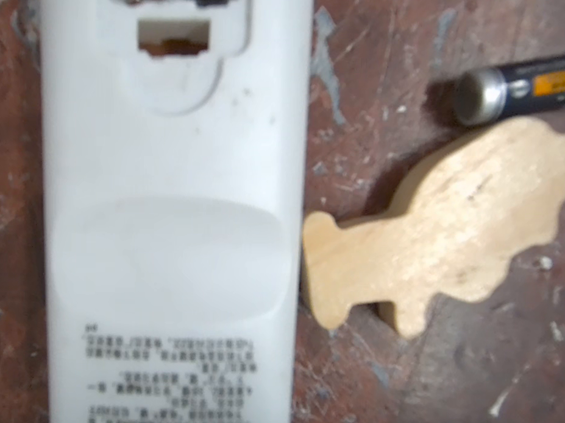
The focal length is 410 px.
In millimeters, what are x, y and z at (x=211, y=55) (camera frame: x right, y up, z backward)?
(-12, 24, -69)

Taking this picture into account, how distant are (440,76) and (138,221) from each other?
68 mm

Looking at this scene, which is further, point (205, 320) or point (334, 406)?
point (334, 406)

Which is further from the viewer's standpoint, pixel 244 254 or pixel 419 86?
pixel 419 86

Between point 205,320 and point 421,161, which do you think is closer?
point 205,320

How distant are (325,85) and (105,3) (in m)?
0.047

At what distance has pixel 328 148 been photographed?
0.094m

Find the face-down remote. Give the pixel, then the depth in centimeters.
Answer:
(171, 255), 7.0 centimeters

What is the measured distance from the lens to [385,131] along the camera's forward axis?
0.315 feet

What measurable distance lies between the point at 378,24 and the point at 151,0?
48 millimetres

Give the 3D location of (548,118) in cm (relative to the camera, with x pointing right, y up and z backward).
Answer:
(5.2, 1.8, -10.3)

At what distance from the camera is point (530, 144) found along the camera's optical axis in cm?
9.3

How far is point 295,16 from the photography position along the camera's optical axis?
0.073 metres

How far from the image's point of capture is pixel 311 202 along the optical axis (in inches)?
3.71

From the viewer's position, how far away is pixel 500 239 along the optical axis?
0.307ft

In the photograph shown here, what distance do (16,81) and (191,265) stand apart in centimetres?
5.6

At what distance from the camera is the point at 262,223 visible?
7.3cm

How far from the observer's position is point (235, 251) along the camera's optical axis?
0.239 feet
